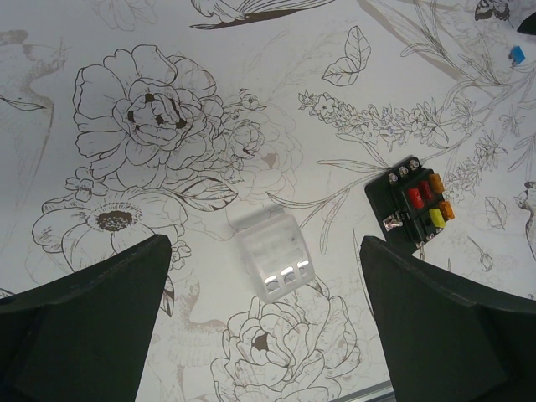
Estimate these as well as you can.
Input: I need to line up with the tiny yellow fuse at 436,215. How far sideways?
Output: My estimate is 16.5 cm right.
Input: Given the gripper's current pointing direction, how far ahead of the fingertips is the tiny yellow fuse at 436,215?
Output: About 10.5 cm.
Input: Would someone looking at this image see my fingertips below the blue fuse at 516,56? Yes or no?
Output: Yes.
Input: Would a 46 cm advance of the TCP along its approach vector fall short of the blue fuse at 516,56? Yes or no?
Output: No
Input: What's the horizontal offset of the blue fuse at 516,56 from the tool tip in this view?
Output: 30.0 cm right, approximately.
